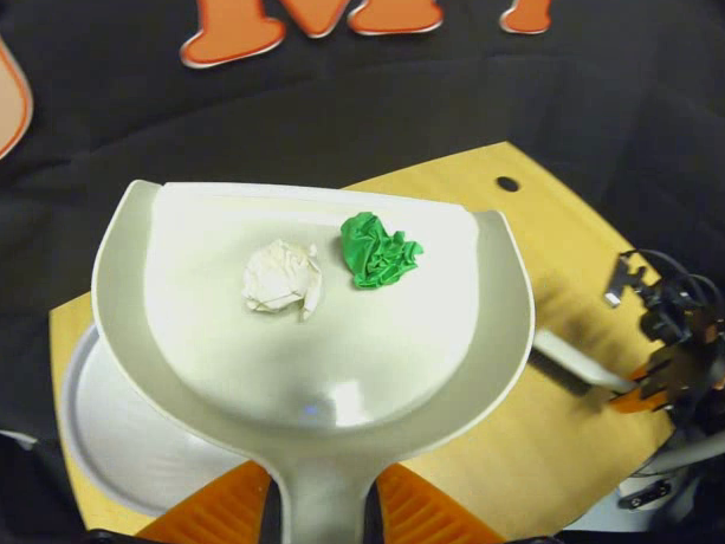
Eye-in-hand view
Query: How far apart, point to point, are the point at (405,213) and the green paper ball at (377,250) (centimetres)?
Result: 3.6 cm
Query: The broom at (575,362) is how far from the grey dustpan at (317,368) (centimetres)?
Result: 47.9 cm
Query: I want to know how far the point at (400,206) is from the crumpled white paper ball at (282,277). Give it in centimetres.
Result: 7.9 cm
Query: How far is the point at (505,421) located from the point at (218,493) (centimetres)?
Result: 47.4 cm
Query: Could you check which is nearer to the camera, the broom at (575,362) or the green paper ball at (377,250)?
Result: the green paper ball
Query: the depth at the crumpled white paper ball at (282,277) (centimetres)?
Result: 15.6 cm
Query: Length of the straight line joining the point at (440,234) and the point at (591,387) (centimetres)?
Result: 49.6 cm
